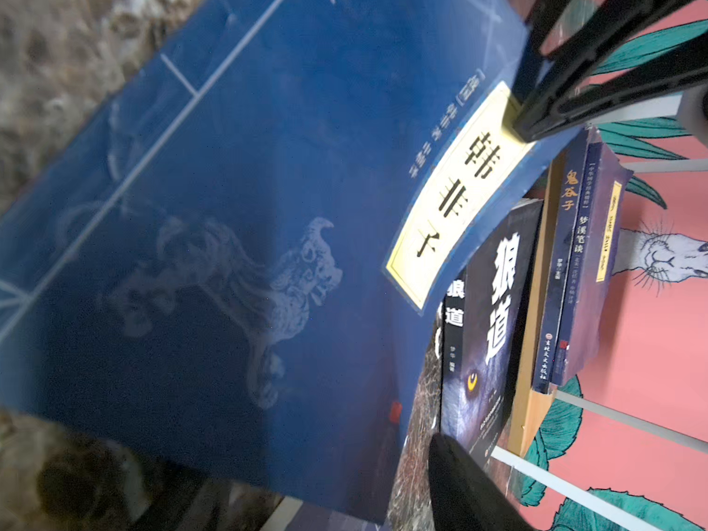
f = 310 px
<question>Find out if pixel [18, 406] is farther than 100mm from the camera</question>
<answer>No</answer>
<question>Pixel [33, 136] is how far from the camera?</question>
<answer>54mm</answer>
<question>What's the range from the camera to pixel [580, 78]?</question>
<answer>122mm</answer>
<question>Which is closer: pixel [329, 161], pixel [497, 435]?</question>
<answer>Pixel [329, 161]</answer>
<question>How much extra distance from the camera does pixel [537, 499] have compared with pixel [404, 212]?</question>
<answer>491mm</answer>
